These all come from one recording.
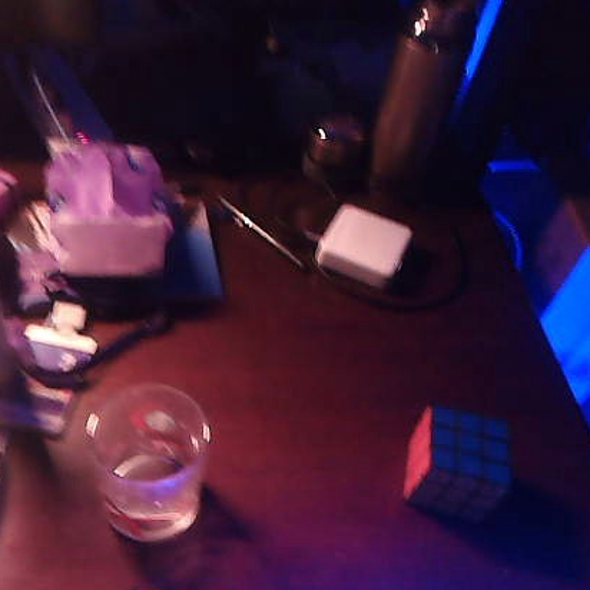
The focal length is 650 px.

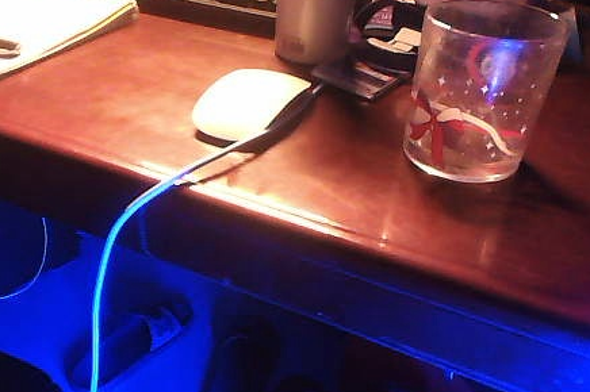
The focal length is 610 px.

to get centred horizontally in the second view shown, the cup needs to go left.
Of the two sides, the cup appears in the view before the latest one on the left.
